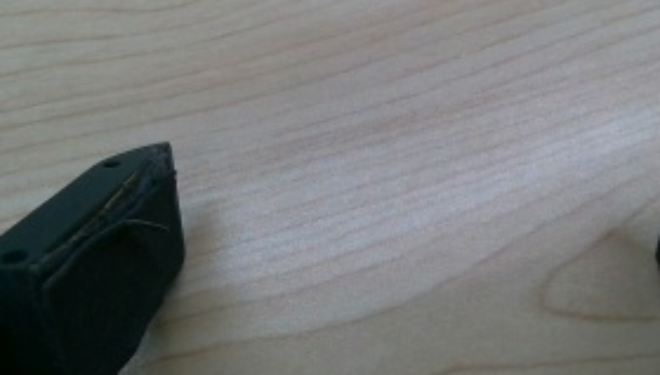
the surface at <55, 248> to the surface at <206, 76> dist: 61 mm.
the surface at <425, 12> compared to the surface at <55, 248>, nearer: The surface at <55, 248>.
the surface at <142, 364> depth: 94 mm.
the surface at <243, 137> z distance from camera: 109 mm.
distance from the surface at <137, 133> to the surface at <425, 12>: 70 mm.
